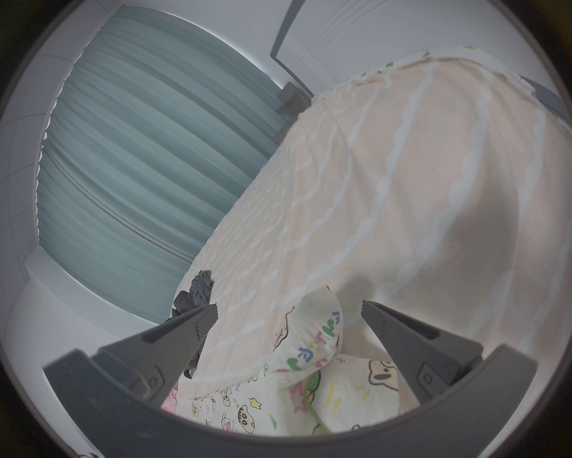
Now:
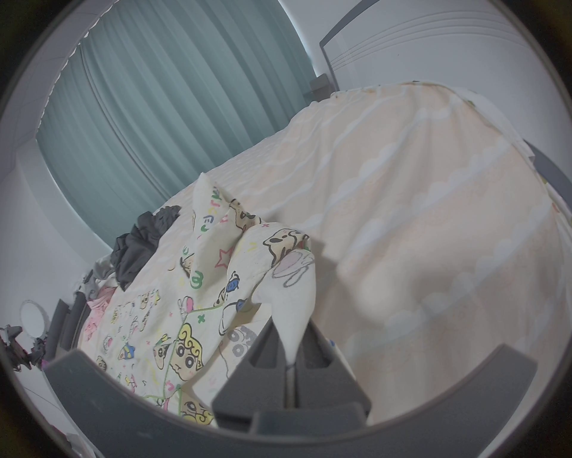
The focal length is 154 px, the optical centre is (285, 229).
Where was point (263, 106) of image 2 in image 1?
[245, 139]
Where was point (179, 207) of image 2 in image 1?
[209, 272]
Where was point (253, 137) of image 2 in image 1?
[249, 172]
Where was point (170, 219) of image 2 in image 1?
[207, 290]
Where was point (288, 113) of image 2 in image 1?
[271, 135]
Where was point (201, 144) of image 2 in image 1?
[202, 198]
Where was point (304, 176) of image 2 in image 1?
[355, 211]
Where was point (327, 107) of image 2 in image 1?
[334, 116]
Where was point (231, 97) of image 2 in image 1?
[211, 143]
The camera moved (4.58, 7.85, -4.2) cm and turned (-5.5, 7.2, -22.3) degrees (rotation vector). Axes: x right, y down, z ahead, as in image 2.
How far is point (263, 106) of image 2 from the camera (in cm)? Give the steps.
In image 1: (245, 139)
Lens distortion: too large to triangulate
Depth ≈ 105.5 cm
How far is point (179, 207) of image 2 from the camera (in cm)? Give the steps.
In image 1: (209, 272)
Lens distortion: too large to triangulate
Depth ≈ 64.3 cm
